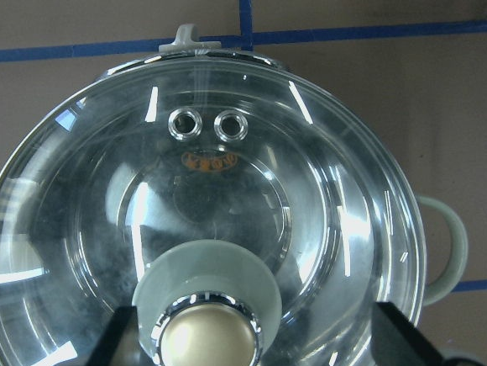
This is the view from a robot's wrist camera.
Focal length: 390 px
the lid at pixel (298, 198) sideways correction (cm; positive means right)	3.4
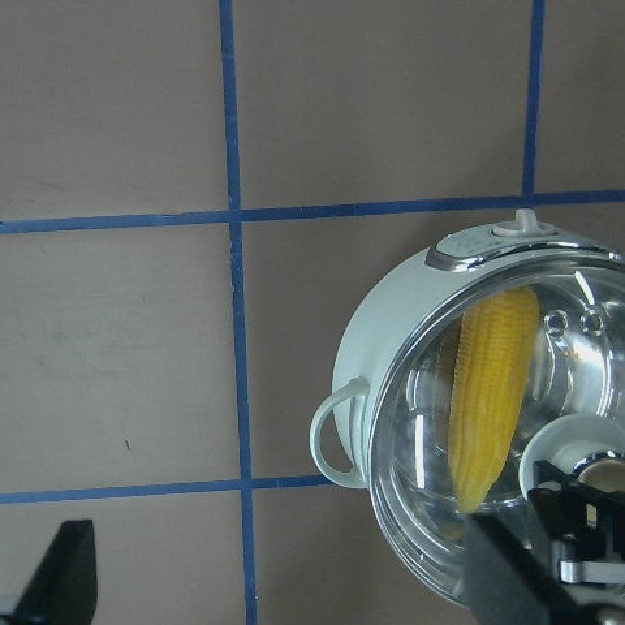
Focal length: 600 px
the corn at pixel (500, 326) sideways correction (cm; use signs: + is right)	17.7
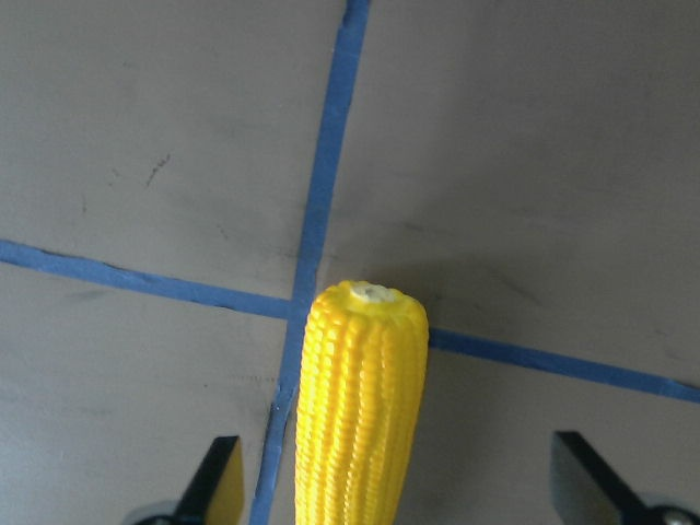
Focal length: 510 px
the corn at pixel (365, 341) sideways correction (cm; use signs: + is right)	-0.8
